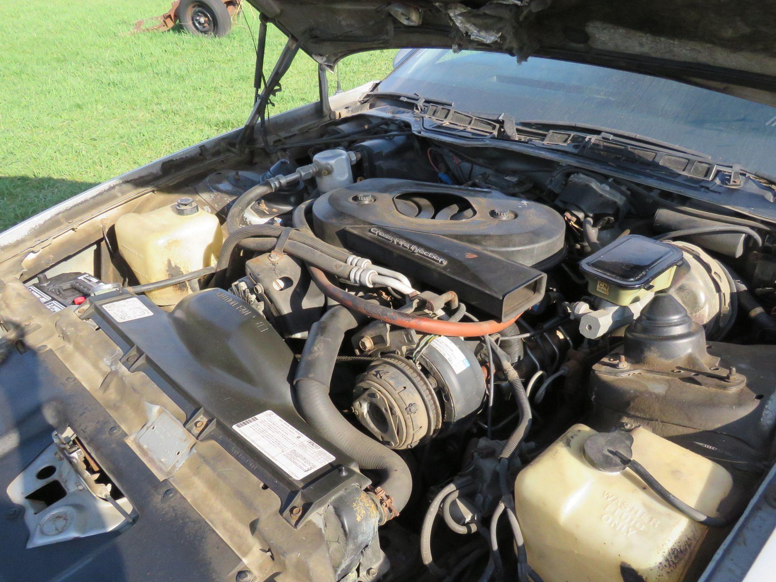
How wide is the black rubber hose at (331, 416) from the gripper's point of view? Use cm. Round it. Answer: 4 cm
What's the actual width across the master cylinder reservoir cap at (630, 268)? Use cm. Round it. Answer: 9 cm
Estimate depth: the hood support rod at (266, 85). Use cm. Round it. Answer: 169 cm
The black rubber hose at (331, 416) and the hood support rod at (266, 85): distance? Use cm. Round it. Answer: 92 cm
